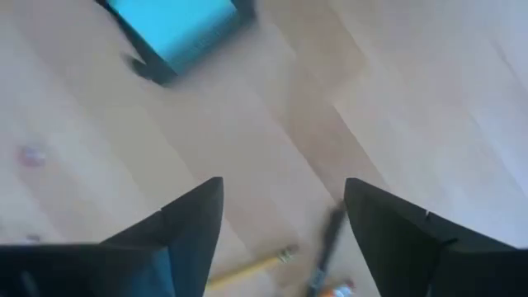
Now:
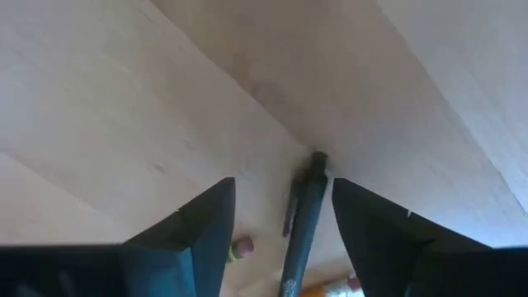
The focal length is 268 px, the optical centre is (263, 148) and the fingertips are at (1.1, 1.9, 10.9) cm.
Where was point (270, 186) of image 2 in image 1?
[315, 215]
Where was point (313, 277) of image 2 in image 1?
[328, 281]
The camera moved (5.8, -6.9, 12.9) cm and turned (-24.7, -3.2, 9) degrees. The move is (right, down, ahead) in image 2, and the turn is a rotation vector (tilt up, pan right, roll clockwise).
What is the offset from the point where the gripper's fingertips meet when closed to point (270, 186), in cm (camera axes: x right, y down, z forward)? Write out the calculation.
Match in image 1: (315, 215)
Lens distortion: small
Corrected for the turn = (315, 215) rotated by (24.7, 3.2, -9) degrees = (331, 88)
Parallax in y = 88 - 186 = -98 px
Pixels from centre = 88 - 148 = -60 px
Depth = (focal length * move down - pixels from centre * move ahead) / parallax = (268 * (-6.9) - (-60) * 12.9) / (-98) = (-1849.2 - (-774)) / (-98) = -1075.2 / (-98) = 11.0 cm
Right of the camera = (x - centre x) * depth / focal length = (270 - 263) * 11.0 / 268 = 0.3 cm
Down from the camera = (y - centre y) * depth / focal length = (186 - 148) * 11.0 / 268 = 1.6 cm
From the fingertips = (right, down, depth) - fingertips = (0.3, 1.6, 11.0) - (1.1, 1.9, 10.9) = (-0.8, -0.3, 0.1) cm
Between the fingers? yes
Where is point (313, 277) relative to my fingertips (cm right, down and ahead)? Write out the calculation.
Match in image 1: (328, 281)
Lens distortion: small
Corrected for the turn = (328, 281) rotated by (24.7, 3.2, -9) degrees = (347, 146)
Parallax in y = 146 - 277 = -131 px
Pixels from centre = 146 - 148 = -2 px
Depth = (focal length * move down - pixels from centre * move ahead) / parallax = (268 * (-6.9) - (-2) * 12.9) / (-131) = (-1849.2 - (-25.8)) / (-131) = -1823.4 / (-131) = 13.9 cm
Right of the camera = (x - centre x) * depth / focal length = (313 - 263) * 13.9 / 268 = 2.6 cm
Down from the camera = (y - centre y) * depth / focal length = (277 - 148) * 13.9 / 268 = 6.7 cm
From the fingertips = (right, down, depth) - fingertips = (2.6, 6.7, 13.9) - (1.1, 1.9, 10.9) = (1.5, 4.8, 3.0) cm
Between the fingers? no
